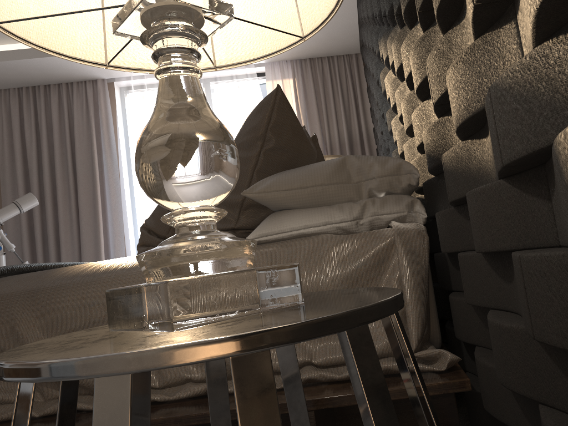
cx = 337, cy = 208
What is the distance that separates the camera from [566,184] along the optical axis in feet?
1.30

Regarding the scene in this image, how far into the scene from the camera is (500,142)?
22.1 inches

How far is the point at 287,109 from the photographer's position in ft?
5.18

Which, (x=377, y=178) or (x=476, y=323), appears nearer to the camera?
(x=476, y=323)

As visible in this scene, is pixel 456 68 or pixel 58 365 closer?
pixel 58 365

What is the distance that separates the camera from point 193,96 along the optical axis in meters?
0.59

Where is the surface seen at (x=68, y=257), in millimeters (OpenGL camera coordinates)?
(-2372, -436, -4300)

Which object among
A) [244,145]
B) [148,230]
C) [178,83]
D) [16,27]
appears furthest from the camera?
[148,230]

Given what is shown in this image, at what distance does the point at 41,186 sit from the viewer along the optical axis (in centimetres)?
446

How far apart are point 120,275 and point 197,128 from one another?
0.82m

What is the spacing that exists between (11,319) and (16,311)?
0.07 ft

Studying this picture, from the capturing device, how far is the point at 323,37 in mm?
4389

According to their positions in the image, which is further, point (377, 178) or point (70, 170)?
point (70, 170)

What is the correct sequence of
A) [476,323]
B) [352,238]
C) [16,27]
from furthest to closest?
[352,238] > [476,323] > [16,27]

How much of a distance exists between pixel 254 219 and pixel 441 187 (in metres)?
0.65

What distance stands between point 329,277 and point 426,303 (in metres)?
0.23

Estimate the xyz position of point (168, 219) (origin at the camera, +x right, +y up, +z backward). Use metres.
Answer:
(-0.20, -0.01, -0.57)

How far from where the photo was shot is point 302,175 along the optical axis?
51.8 inches

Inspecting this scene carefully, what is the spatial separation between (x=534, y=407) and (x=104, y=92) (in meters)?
4.81

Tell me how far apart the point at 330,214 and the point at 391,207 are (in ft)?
0.51

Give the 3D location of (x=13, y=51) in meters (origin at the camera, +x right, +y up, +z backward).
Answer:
(-2.67, 1.29, -4.02)

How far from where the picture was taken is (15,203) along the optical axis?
3.86 metres

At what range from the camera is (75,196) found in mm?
4409
